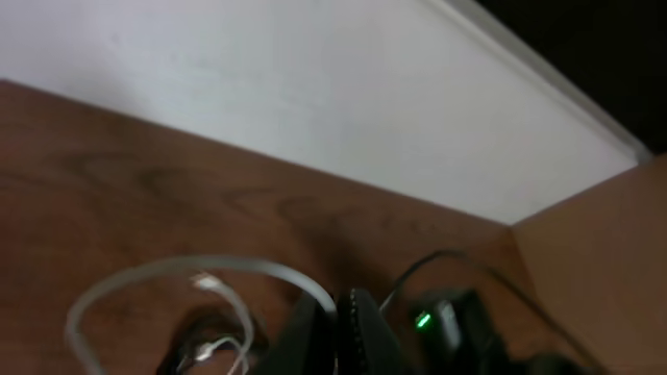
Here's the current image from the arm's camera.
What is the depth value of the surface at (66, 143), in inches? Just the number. 16.9
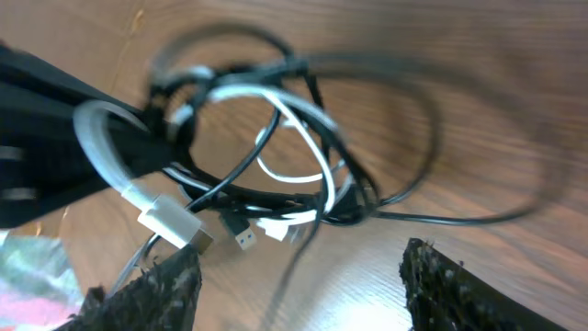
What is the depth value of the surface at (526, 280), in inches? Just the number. 8.0
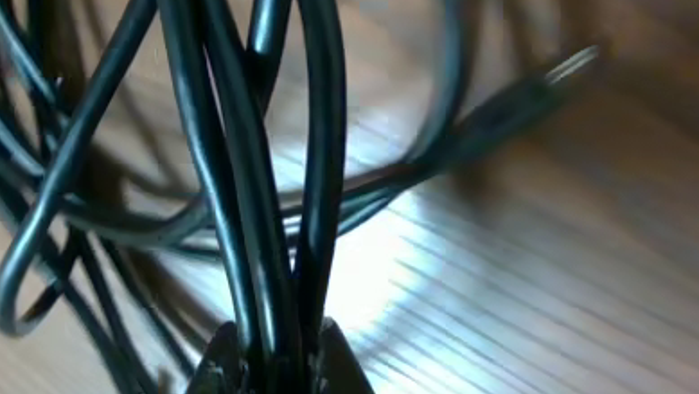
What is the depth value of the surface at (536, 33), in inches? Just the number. 4.6
